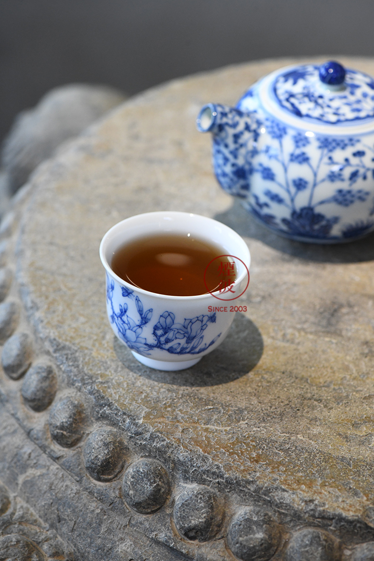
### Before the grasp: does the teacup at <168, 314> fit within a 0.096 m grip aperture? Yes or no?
Yes

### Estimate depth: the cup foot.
0.402 m

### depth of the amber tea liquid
0.389 m

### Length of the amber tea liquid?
0.058 m

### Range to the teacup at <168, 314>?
0.368 m

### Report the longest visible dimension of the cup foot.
0.030 m

